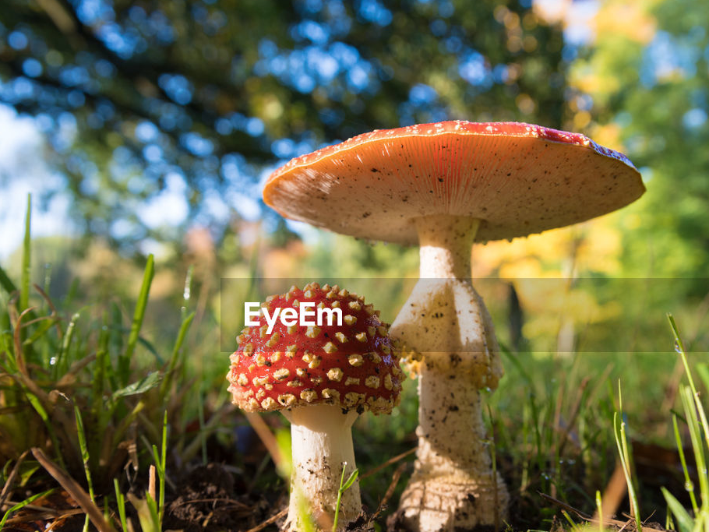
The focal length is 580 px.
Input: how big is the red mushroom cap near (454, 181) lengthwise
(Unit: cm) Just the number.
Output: 12.7
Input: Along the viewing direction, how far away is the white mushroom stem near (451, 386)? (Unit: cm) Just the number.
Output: 22.6
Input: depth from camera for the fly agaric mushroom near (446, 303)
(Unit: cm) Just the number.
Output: 22.7
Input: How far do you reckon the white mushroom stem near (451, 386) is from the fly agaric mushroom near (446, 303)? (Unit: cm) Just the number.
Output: 3.2
